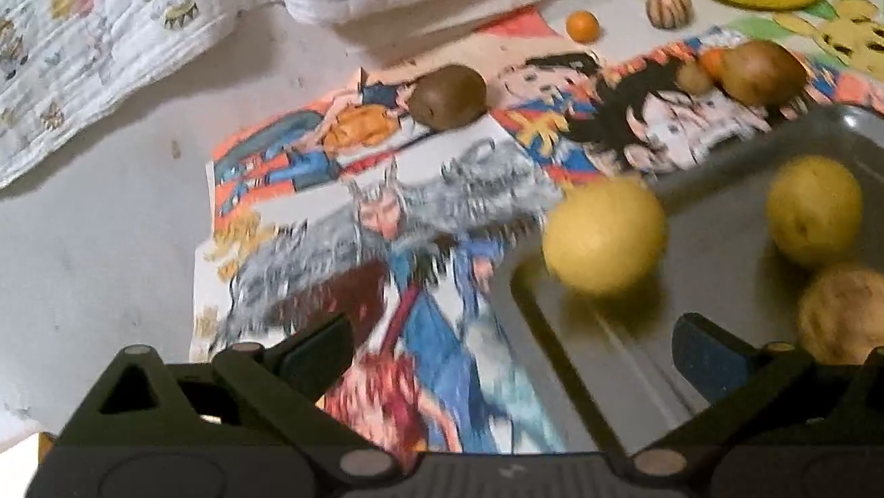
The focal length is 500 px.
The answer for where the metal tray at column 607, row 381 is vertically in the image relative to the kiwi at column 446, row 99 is down.
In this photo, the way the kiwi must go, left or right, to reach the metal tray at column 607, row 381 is right.
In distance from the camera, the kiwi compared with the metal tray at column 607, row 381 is farther.
